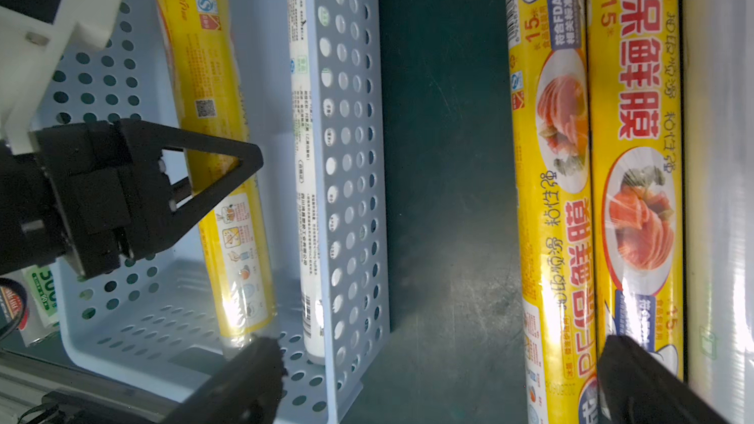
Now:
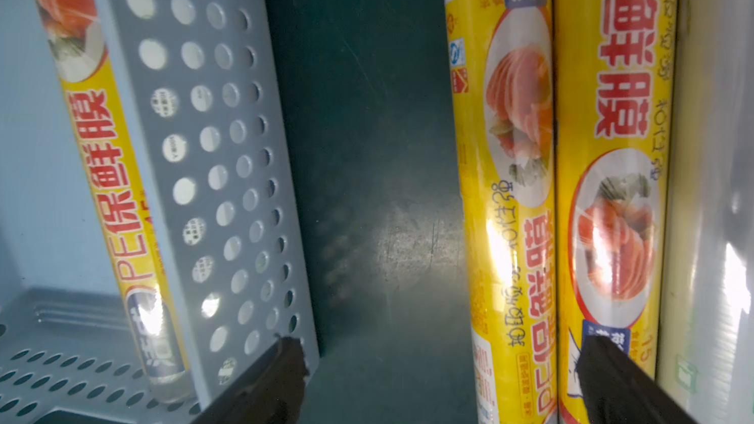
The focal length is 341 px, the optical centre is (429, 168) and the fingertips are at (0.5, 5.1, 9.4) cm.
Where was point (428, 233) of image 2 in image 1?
[488, 226]
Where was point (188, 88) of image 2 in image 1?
[339, 100]
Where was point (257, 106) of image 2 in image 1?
[370, 120]
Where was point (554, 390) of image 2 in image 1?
[593, 357]
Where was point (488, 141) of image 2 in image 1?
[538, 141]
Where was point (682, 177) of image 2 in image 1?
[693, 172]
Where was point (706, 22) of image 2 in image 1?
[699, 57]
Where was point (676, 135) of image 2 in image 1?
[687, 141]
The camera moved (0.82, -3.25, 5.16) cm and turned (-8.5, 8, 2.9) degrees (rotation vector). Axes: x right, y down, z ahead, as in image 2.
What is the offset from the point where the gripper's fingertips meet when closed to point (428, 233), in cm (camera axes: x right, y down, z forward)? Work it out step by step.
Same point in image 1: (488, 226)
Lens distortion: small
Corrected for the turn = (488, 226) rotated by (8.5, -8, -2.9) degrees = (441, 173)
Shift in y = 173 - 233 = -60 px
Pixels from centre = 173 - 168 = 5 px
Depth = (focal length * move down - pixels from centre * move ahead) / shift = (341 * (-3.25) - 5 * 5.16) / (-60) = (-1108.25 - 25.8) / (-60) = -1134.05 / (-60) = 18.9 cm
Right of the camera ≈ -0.1 cm
Down from the camera ≈ 3.4 cm
Offset = (right, down, depth) - fingertips = (-0.1, 3.4, 18.9) - (0.5, 5.1, 9.4) = (-0.6, -1.7, 9.5) cm
Would the fingertips close on that exact spot? no
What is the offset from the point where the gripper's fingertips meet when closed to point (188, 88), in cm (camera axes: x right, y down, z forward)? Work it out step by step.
Same point in image 1: (339, 100)
Lens distortion: small
Corrected for the turn = (339, 100) rotated by (8.5, -8, -2.9) degrees = (275, 47)
Shift in x = 275 - 188 = 87 px
Pixels from centre = 275 - 429 = -154 px
Depth = (focal length * move right - pixels from centre * move ahead) / shift = (341 * 0.82 - (-154) * 5.16) / 87 = (279.62 - (-794.64)) / 87 = 1074.26 / 87 = 12.3 cm
Right of the camera ≈ -8.7 cm
Down from the camera ≈ -2.7 cm
Offset = (right, down, depth) - fingertips = (-8.7, -2.7, 12.3) - (0.5, 5.1, 9.4) = (-9.2, -7.8, 2.9) cm
Would the fingertips close on that exact spot? no
